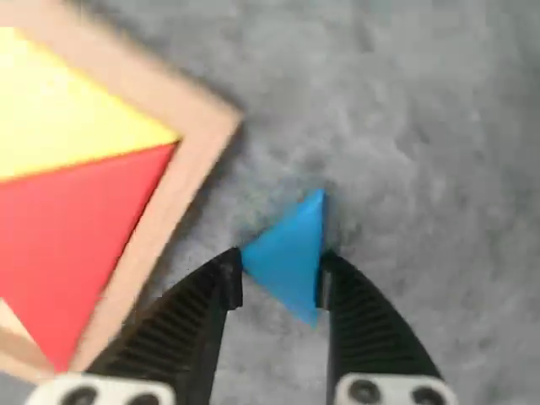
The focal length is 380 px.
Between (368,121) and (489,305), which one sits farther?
(489,305)

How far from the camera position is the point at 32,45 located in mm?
83

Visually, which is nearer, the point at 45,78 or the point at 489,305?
the point at 45,78

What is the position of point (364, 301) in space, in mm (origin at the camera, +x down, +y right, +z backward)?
(26, 25, -98)

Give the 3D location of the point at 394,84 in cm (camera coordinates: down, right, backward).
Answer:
(-2.7, 3.1, -9.3)

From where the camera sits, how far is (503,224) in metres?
0.11

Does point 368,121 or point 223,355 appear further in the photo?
point 223,355

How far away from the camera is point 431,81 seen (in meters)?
0.09

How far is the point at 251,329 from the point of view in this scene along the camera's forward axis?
0.438ft

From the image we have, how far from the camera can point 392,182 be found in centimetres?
10.5

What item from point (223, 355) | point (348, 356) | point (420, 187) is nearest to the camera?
point (348, 356)

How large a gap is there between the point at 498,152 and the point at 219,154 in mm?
73

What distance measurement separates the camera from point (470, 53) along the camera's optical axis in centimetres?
8.9

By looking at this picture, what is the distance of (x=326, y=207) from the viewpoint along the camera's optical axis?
0.11m

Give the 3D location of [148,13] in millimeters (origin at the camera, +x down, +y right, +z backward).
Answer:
(-42, -27, -88)

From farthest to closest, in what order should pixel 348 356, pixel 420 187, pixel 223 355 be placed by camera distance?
pixel 223 355 → pixel 420 187 → pixel 348 356

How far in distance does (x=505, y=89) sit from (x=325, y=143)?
44mm

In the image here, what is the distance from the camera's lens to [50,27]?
8.2cm

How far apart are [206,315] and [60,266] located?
4.6 centimetres

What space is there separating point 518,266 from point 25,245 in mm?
142

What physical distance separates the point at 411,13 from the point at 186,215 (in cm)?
7.7

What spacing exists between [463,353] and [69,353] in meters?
0.13

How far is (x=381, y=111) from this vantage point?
0.10m
